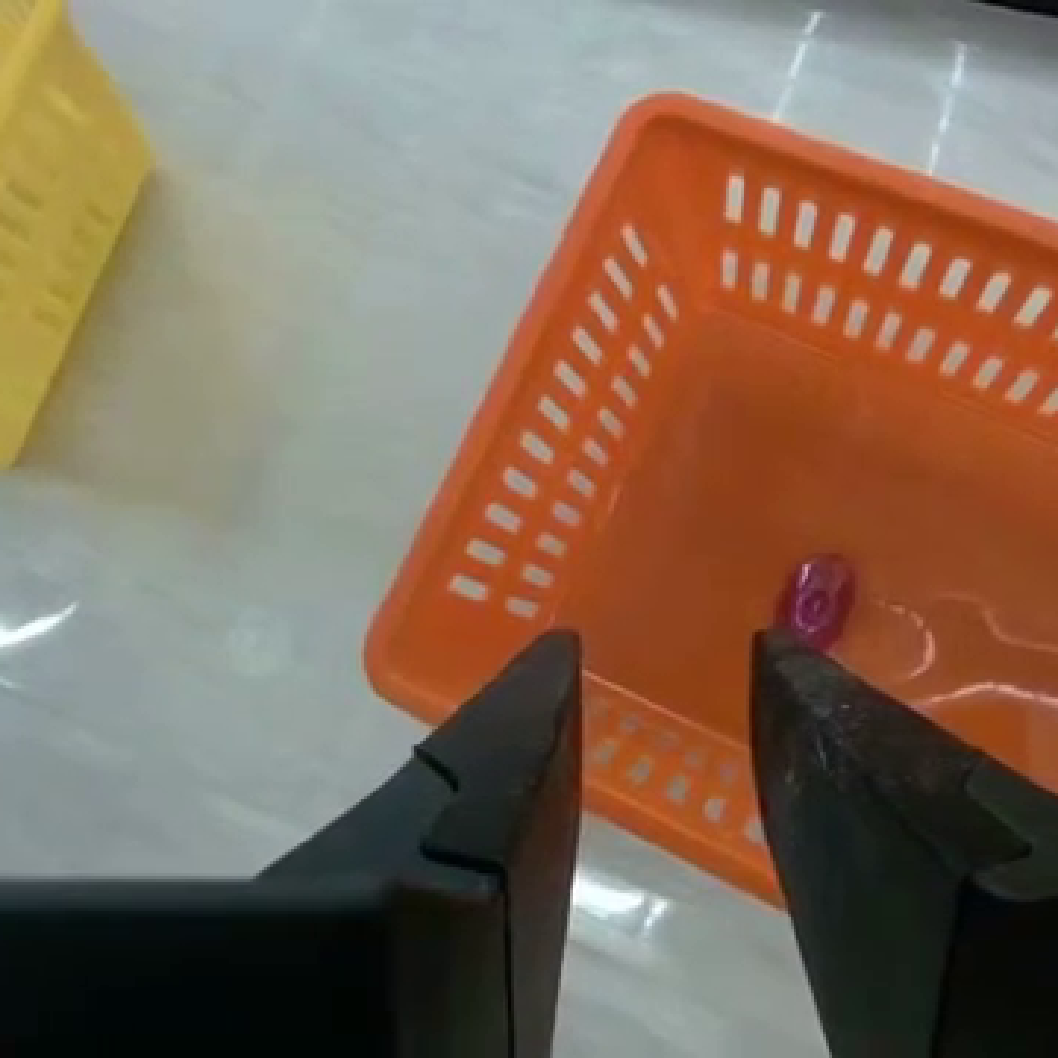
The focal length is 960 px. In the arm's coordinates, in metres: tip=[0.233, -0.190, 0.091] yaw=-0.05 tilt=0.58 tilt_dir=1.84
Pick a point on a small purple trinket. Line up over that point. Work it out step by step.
Small purple trinket: pixel (821, 589)
Where the gripper would land: (736, 697)
Offset right in the image ≈ 0.018 m
Offset up in the image ≈ 0.022 m
Image right, in the arm's axes = (cos(yaw), sin(yaw)) = (cos(-0.05), sin(-0.05)) = (0.999, -0.050)
Image up, in the arm's axes = (-sin(yaw), cos(yaw)) = (0.050, 0.999)
Move = offset right · image right + offset up · image up = 0.018 · (0.999, -0.050) + 0.022 · (0.050, 0.999) = (0.019, 0.021) m
Goal = tip + move = (0.233, -0.190) + (0.019, 0.021) = (0.252, -0.169) m
Length of the move = √(0.019² + 0.021²) = 0.028 m
Lined up already (within 0.02 m)? 0.028 ≥ 0.02, so no
